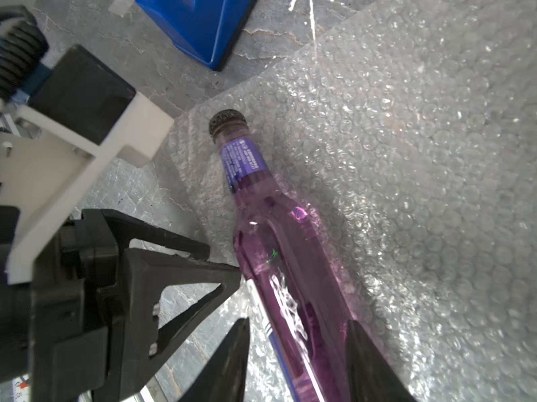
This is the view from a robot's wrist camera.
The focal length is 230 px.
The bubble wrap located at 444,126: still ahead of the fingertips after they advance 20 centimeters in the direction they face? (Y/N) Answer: N.
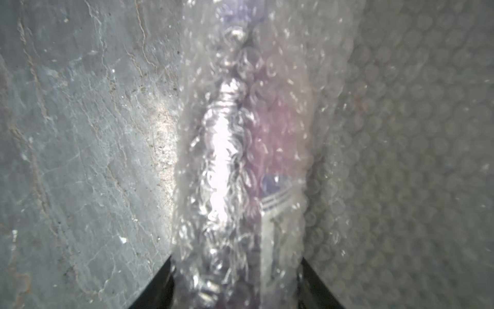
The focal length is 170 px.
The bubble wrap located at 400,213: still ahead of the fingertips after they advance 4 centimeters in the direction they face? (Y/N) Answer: N.
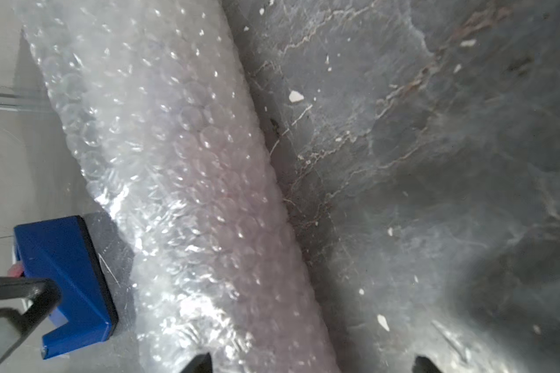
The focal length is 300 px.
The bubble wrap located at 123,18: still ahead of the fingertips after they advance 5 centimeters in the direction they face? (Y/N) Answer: Y.
